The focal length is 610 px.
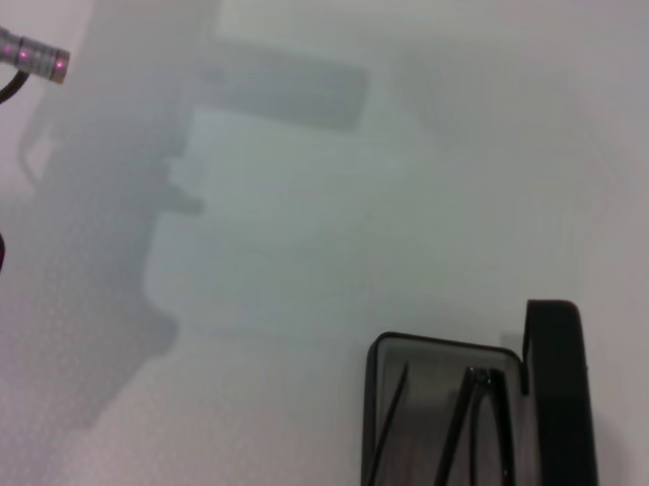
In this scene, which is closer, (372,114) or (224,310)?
(224,310)

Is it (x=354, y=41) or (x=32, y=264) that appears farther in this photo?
(x=354, y=41)

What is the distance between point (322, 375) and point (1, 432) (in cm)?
13.0

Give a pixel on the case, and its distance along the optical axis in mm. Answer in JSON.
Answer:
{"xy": [426, 395], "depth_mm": 275}

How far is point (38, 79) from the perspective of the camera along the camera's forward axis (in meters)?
0.303

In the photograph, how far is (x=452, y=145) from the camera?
347mm

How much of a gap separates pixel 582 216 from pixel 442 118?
96 mm

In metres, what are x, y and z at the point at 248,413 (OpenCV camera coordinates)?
(-0.035, 0.072, 0.262)

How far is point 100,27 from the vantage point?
0.324 m

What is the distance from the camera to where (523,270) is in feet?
1.059

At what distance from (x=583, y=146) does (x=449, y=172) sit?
3.63 inches

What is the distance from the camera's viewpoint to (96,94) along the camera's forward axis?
0.307 meters

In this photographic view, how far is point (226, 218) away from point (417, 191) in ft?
0.338

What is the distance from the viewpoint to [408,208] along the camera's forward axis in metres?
0.322

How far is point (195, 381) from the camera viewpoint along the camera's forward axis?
0.263 m

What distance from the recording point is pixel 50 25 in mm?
317

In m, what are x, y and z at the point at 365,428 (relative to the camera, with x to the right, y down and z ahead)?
(0.015, 0.080, 0.268)
